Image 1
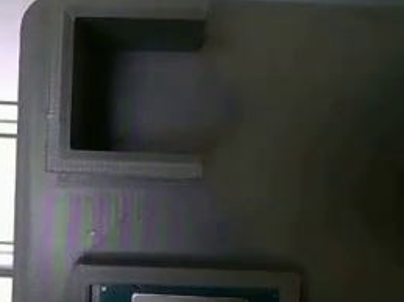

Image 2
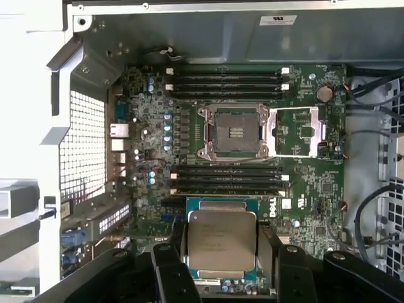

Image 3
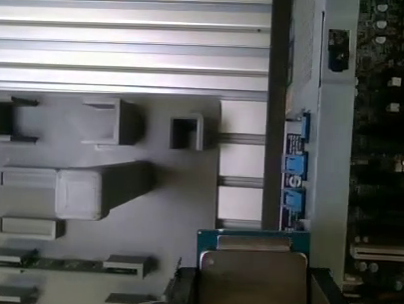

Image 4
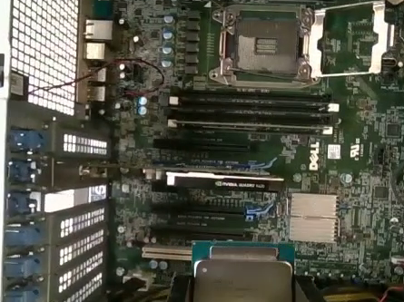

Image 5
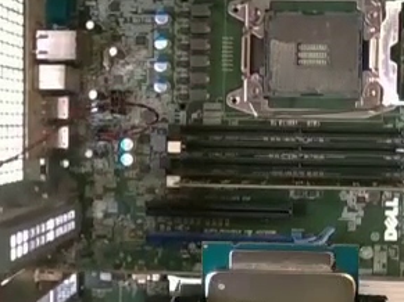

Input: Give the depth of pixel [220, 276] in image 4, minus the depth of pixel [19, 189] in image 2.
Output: -19.2 cm.
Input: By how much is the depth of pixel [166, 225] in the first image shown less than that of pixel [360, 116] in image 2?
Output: 17.6 cm.
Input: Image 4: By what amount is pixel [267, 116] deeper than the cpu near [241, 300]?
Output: Approx. 18.3 cm.
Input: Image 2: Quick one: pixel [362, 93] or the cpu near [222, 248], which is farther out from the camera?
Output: Pixel [362, 93].
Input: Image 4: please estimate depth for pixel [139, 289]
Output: Approx. 32.3 cm.
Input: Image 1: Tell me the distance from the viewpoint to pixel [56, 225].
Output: Approx. 16.3 cm.
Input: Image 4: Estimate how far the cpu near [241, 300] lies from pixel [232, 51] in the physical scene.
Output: Approx. 24.7 cm.
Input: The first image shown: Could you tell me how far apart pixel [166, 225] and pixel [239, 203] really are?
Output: Approx. 2.1 cm.
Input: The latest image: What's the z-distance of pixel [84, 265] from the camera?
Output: Approx. 34.0 cm.
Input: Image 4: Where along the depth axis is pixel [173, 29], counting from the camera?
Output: Approx. 34.9 cm.
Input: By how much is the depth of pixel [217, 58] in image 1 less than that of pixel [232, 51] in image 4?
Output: 17.4 cm.
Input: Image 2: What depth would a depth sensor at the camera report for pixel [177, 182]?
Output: Approx. 33.0 cm.
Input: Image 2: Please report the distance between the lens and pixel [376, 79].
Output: Approx. 34.2 cm.
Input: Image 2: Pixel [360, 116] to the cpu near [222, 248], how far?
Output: Approx. 29.7 cm.
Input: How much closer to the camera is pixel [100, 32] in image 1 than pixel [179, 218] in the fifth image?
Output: 20.1 cm.
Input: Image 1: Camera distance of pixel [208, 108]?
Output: Approx. 16.7 cm.
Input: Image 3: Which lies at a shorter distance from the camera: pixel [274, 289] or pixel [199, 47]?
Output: Pixel [274, 289].
